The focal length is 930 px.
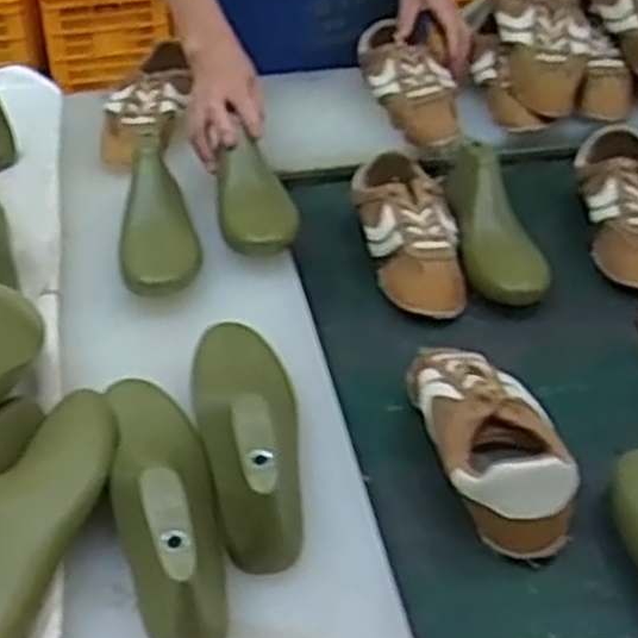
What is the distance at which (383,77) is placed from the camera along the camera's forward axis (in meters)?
1.258

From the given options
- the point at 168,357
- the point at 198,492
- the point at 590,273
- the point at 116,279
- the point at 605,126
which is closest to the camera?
the point at 198,492

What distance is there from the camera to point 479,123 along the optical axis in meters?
1.245

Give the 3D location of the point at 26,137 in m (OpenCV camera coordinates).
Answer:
(-0.378, -0.235, 1.193)

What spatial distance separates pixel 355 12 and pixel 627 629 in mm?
918

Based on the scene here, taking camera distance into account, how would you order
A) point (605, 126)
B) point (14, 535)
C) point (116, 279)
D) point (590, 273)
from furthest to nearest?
point (605, 126) → point (590, 273) → point (116, 279) → point (14, 535)

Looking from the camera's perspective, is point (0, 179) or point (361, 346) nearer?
point (361, 346)

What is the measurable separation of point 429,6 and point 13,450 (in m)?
0.880

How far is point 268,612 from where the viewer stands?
60.6 centimetres

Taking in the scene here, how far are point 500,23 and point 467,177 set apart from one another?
0.949 ft

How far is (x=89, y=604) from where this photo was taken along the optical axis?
0.607 meters

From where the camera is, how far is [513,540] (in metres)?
0.711

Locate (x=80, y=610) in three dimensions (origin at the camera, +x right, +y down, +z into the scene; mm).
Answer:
(-162, 199, 603)

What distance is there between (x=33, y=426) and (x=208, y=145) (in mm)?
461

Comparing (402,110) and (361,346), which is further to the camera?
(402,110)

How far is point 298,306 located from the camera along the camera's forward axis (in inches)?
35.33

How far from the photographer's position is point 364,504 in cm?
69.3

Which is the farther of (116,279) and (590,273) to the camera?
(590,273)

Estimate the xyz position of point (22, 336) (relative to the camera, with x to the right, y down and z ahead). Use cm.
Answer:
(-23.3, 1.2, 70.9)

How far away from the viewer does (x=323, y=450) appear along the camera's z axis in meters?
0.737

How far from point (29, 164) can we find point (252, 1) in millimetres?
380

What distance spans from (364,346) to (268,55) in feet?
1.798

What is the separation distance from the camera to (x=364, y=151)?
3.973 feet
